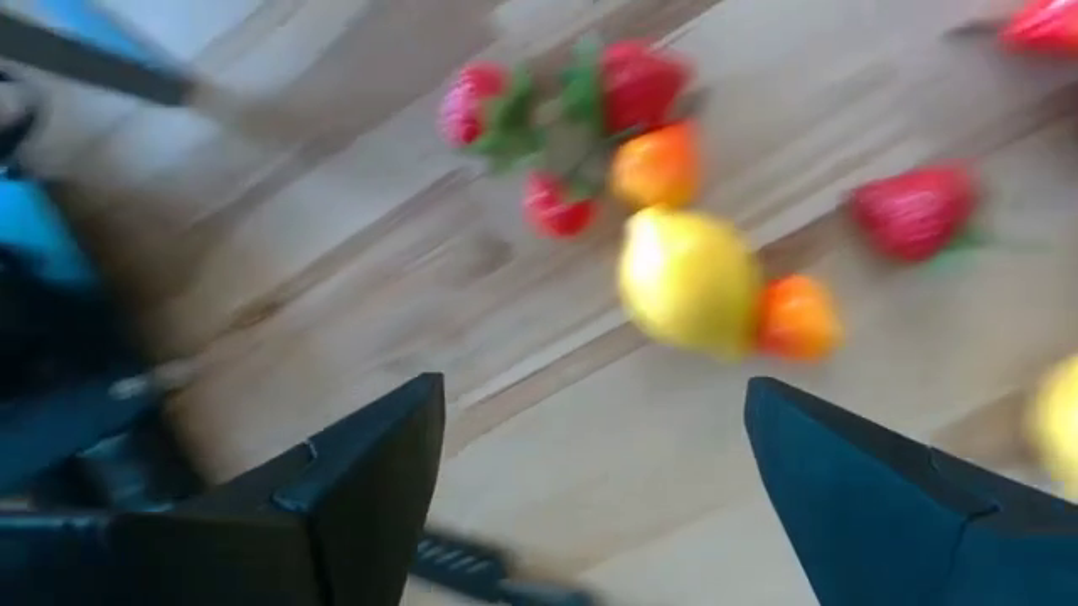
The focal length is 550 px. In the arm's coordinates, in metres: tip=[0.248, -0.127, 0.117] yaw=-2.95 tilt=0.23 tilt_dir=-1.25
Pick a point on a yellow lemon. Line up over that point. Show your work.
Yellow lemon: at (691, 268)
Spot straight below the gripper: (577, 321)
Error right in the image ≈ 0.036 m
Error up in the image ≈ 0.024 m
Image right, in the arm's axes = (cos(yaw), sin(yaw)) = (cos(-2.95), sin(-2.95)) = (-0.982, -0.190)
Image up, in the arm's axes = (-sin(yaw), cos(yaw)) = (0.190, -0.982)
Move = error right × image right + error up × image up = 0.036 × (-0.982, -0.190) + 0.024 × (0.190, -0.982) = (-0.031, -0.030) m
New position = tip + move = (0.248, -0.127) + (-0.031, -0.030) = (0.217, -0.157) m
Length of the move = √((-0.031)² + (-0.030)²) = 0.043 m
Lined up already (within 0.02 m)? 0.043 ≥ 0.02, so no
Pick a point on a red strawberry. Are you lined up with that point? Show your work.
Red strawberry: at (912, 209)
Spot straight below the gripper: (577, 321)
Error right in the image ≈ 0.109 m
Error up in the image ≈ 0.043 m
Image right, in the arm's axes = (cos(yaw), sin(yaw)) = (cos(-2.95), sin(-2.95)) = (-0.982, -0.190)
Image up, in the arm's axes = (-sin(yaw), cos(yaw)) = (0.190, -0.982)
Move = error right × image right + error up × image up = 0.109 × (-0.982, -0.190) + 0.043 × (0.190, -0.982) = (-0.099, -0.063) m
New position = tip + move = (0.248, -0.127) + (-0.099, -0.063) = (0.149, -0.190) m
Length of the move = √((-0.099)² + (-0.063)²) = 0.117 m
Lined up (within 0.02 m)? 0.117 ≥ 0.02, so no
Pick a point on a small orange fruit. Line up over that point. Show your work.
Small orange fruit: at (799, 335)
Spot straight below the gripper: (577, 321)
Error right in the image ≈ 0.076 m
Error up in the image ≈ 0.001 m
Image right, in the arm's axes = (cos(yaw), sin(yaw)) = (cos(-2.95), sin(-2.95)) = (-0.982, -0.190)
Image up, in the arm's axes = (-sin(yaw), cos(yaw)) = (0.190, -0.982)
Move = error right × image right + error up × image up = 0.076 × (-0.982, -0.190) + 0.001 × (0.190, -0.982) = (-0.074, -0.015) m
New position = tip + move = (0.248, -0.127) + (-0.074, -0.015) = (0.174, -0.142) m
Length of the move = √((-0.074)² + (-0.015)²) = 0.076 m
Lined up already (within 0.02 m)? 0.076 ≥ 0.02, so no
